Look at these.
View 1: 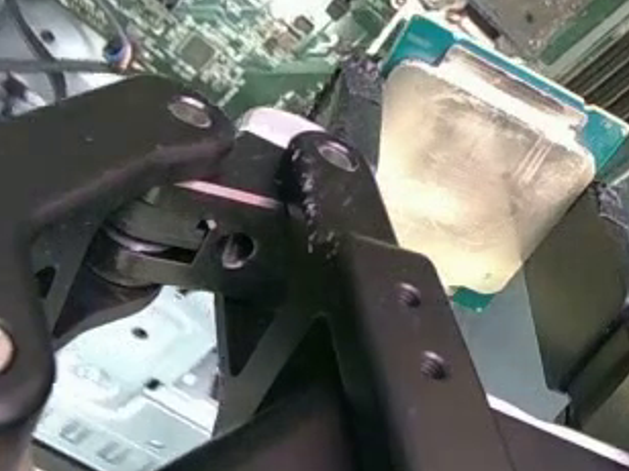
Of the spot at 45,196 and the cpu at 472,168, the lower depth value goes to the spot at 45,196.
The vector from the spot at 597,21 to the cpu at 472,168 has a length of 19.1 cm.
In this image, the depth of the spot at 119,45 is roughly 33.0 cm.
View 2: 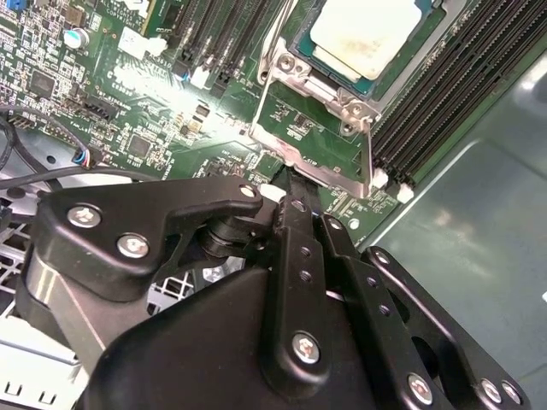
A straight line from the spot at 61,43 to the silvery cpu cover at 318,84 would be 13.4 cm long.
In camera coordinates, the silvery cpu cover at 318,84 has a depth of 18.0 cm.
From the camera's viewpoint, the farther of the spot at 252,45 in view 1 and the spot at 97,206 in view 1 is the spot at 252,45 in view 1.
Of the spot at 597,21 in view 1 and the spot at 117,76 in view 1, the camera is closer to the spot at 597,21 in view 1.
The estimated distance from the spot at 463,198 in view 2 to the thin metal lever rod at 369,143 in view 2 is 5.9 cm.
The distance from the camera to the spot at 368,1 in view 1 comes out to 31.2 cm.
